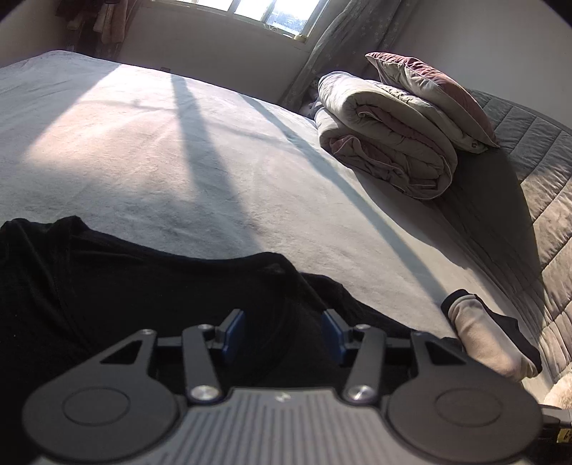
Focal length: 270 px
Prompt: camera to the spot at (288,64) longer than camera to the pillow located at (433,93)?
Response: yep

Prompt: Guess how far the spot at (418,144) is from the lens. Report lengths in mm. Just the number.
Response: 764

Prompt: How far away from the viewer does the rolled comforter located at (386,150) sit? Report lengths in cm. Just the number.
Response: 78.9

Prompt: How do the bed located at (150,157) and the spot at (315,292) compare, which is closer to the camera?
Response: spot at (315,292)

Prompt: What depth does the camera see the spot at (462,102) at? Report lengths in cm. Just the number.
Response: 64.0

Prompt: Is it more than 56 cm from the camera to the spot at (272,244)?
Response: nope

